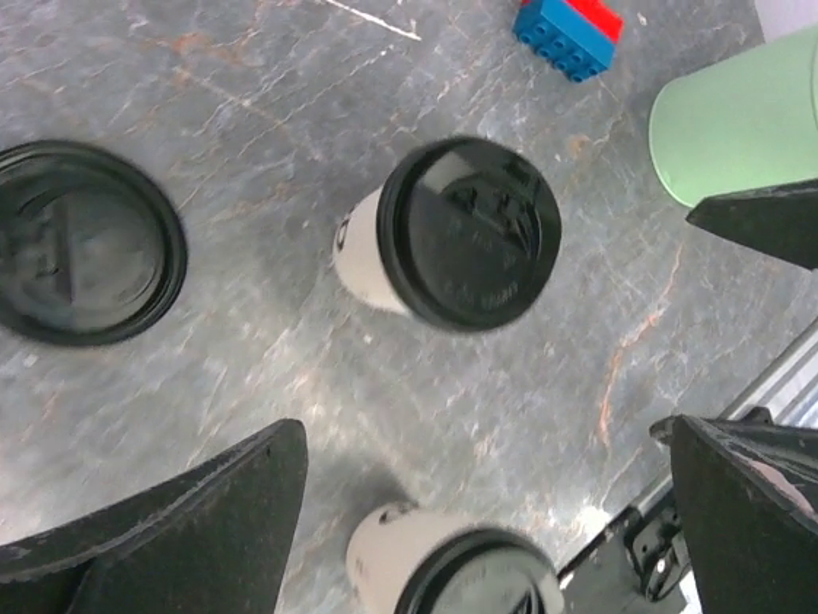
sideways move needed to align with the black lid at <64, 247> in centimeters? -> left by 19 cm
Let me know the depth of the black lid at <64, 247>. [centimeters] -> roughly 29 cm
